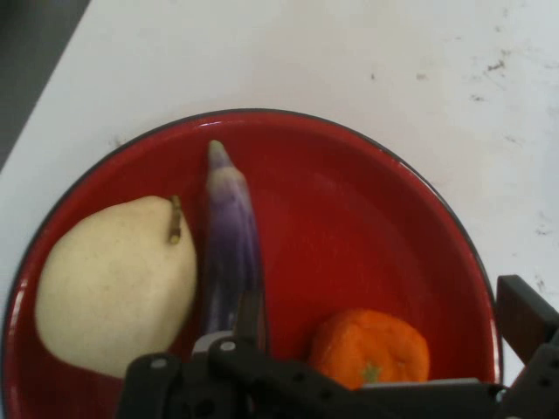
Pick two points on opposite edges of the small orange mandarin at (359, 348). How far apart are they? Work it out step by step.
Physical size: about 5.6 cm
Edges: (310, 354), (426, 341)
Apparent size = sqrt((426 - 310)^2 + (354 - 341)^2) = 117 px
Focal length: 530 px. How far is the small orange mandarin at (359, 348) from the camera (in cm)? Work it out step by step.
Depth = focal length * physical size / apparent size = 530 * 5.6 / 117 = 25.4 cm
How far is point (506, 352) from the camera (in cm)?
28.4
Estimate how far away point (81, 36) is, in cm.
34.3
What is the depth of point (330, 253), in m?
0.30
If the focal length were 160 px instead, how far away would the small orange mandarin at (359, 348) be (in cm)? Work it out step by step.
Depth = focal length * physical size / apparent size = 160 * 5.6 / 117 = 7.7 cm
